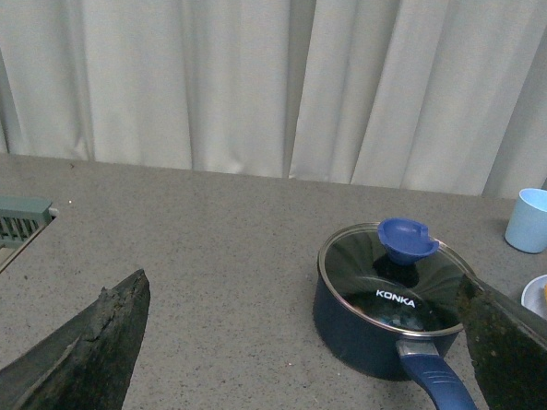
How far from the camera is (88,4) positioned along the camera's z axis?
597 mm

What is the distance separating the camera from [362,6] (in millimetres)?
588

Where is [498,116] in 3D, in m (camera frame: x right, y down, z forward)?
(0.400, -0.157, 0.663)

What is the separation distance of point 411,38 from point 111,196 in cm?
56.5

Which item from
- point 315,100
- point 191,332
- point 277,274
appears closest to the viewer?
point 191,332

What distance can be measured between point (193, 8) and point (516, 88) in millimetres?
559

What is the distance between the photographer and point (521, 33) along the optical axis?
1.929 feet

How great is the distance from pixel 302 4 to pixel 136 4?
0.27 m

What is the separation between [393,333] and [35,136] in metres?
0.75

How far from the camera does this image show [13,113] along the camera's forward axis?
0.72 meters

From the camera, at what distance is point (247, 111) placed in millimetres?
678

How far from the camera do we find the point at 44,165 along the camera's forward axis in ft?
2.38

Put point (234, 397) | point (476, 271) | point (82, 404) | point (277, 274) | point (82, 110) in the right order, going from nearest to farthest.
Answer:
point (82, 404) < point (234, 397) < point (277, 274) < point (476, 271) < point (82, 110)

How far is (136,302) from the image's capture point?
0.285 feet

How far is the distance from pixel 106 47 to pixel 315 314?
56.0 centimetres

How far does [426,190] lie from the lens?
0.75m

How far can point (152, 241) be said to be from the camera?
1.783ft

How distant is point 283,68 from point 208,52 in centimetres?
13.1

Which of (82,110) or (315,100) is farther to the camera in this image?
(82,110)

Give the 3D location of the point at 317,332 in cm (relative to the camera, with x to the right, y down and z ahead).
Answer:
(5.1, 14.8, 42.4)

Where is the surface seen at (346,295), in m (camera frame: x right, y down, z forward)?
(0.071, 0.089, 0.359)

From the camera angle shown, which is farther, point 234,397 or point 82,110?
point 82,110

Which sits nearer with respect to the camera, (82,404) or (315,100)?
(82,404)
